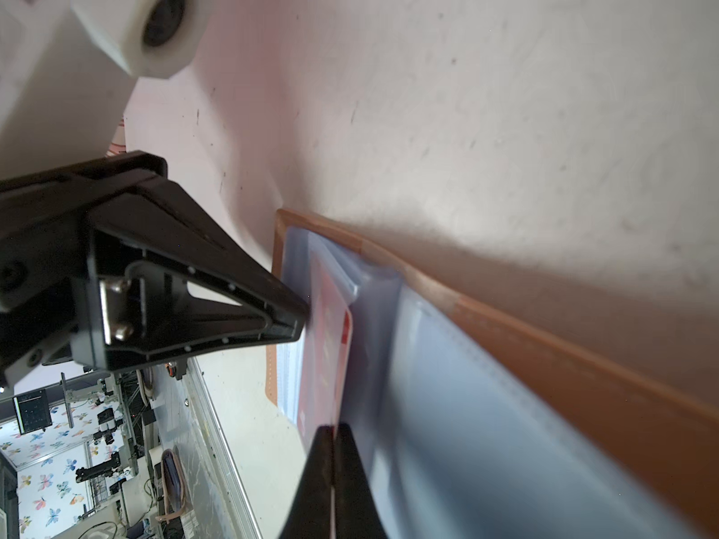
### What is the distance between the camera and the red credit card at x=326, y=326?
About 10 centimetres.

### Give the depth of the open card holder at x=572, y=364 relative to the camera.
7 centimetres or so.

### the surface at x=427, y=45 or the surface at x=193, y=253 nearer to camera
I'd say the surface at x=427, y=45.

### How far is the surface at x=683, y=500 from where the picture was taken?
6 centimetres, roughly.

### Estimate depth: the surface at x=471, y=182.
I'd estimate 7 centimetres.

### How far does the camera sit from the surface at x=420, y=238?
The camera is 9 centimetres from the surface at x=420, y=238.

